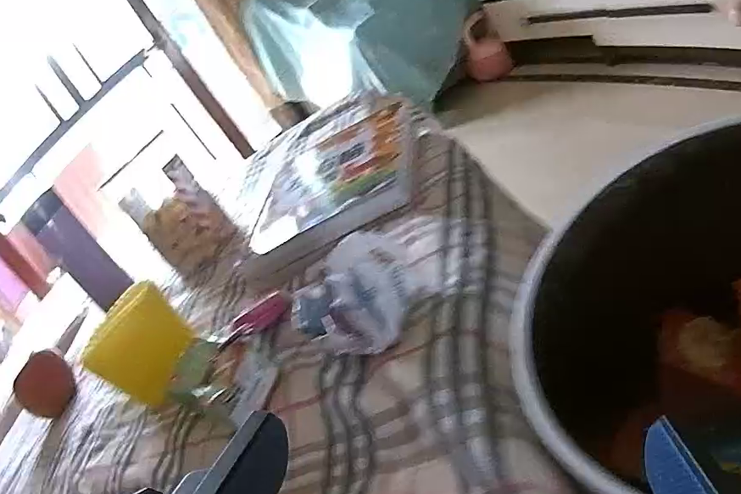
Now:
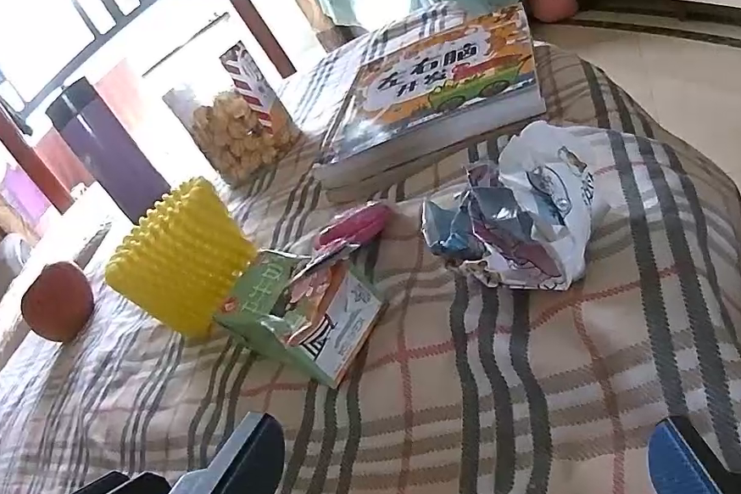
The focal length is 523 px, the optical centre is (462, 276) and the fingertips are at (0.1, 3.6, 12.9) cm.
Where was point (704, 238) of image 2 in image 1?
[486, 303]
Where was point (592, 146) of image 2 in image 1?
[424, 236]
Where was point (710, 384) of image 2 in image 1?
[455, 414]
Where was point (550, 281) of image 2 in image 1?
[369, 348]
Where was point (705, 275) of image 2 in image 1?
[474, 333]
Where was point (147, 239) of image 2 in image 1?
[110, 334]
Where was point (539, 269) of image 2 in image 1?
[363, 340]
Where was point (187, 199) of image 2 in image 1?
[137, 300]
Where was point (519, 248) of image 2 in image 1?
[353, 325]
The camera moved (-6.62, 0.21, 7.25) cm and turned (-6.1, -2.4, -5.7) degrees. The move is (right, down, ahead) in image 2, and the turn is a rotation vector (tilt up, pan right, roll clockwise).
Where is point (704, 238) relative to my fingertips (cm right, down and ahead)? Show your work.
Same point in image 1: (486, 303)
Lens distortion: too large to triangulate
Estimated depth ~ 17.4 cm
Right of the camera ~ 8.8 cm
Down from the camera ~ -1.4 cm
From the fingertips = (right, down, depth) - fingertips = (8.8, -1.4, 17.4) - (0.1, 3.6, 12.9) = (8.7, -5.0, 4.5) cm
Between the fingers? no
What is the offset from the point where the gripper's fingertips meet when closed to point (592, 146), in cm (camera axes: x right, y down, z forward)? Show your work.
Same point in image 1: (424, 236)
Lens distortion: small
Without the rotation = (424, 236) rotated by (6.1, 2.4, 5.7) degrees = (453, 177)
Disparity in x = 453 - 592 = -139 px
Pixels from centre = 453 - 462 = -9 px
Depth = (focal length * move right - pixels from centre * move ahead) / disparity = (523 * (-6.62) - (-9) * 7.25) / (-139) = (-3462.26 - (-65.25)) / (-139) = -3397.01 / (-139) = 24.4 cm
Right of the camera ~ 6.3 cm
Down from the camera ~ -6.4 cm
From the fingertips = (right, down, depth) - fingertips = (6.3, -6.4, 24.4) - (0.1, 3.6, 12.9) = (6.2, -10.0, 11.5) cm
Between the fingers? no
